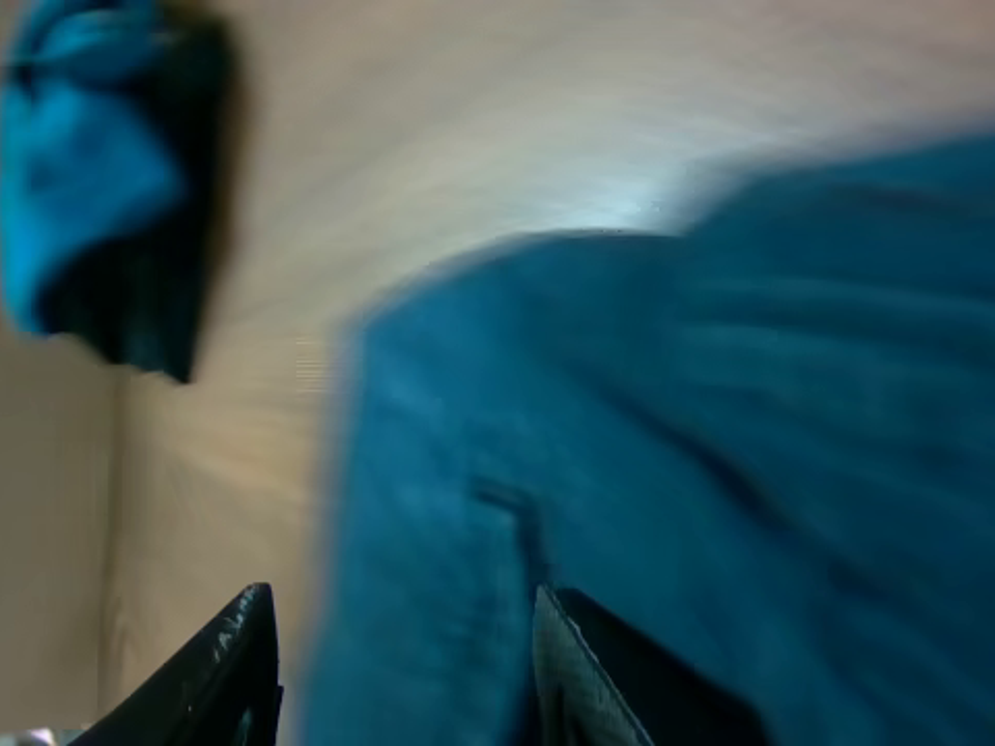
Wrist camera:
Determine the lateral and vertical displacement of the end effector required to align it with the blue fabric at 768,400 in the gripper's frame. Use mm.
Answer: right: 61, up: 17
By how much should the gripper move forward to bring its tips level with the blue fabric at 768,400, in mm? Leave out the unit.
Answer: 35
